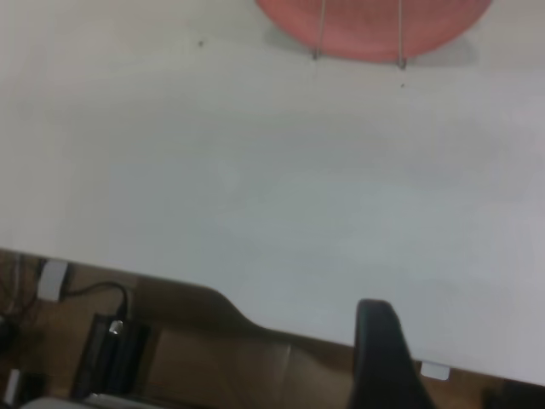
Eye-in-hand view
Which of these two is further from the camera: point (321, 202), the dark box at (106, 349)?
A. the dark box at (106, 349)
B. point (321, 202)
A
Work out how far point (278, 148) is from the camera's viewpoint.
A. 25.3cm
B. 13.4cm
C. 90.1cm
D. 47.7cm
D
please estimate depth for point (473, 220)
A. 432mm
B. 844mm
A
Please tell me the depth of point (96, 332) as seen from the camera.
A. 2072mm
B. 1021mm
B
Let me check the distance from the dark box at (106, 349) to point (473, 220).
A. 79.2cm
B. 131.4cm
A
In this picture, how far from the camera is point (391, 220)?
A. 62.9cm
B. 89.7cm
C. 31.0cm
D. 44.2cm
D
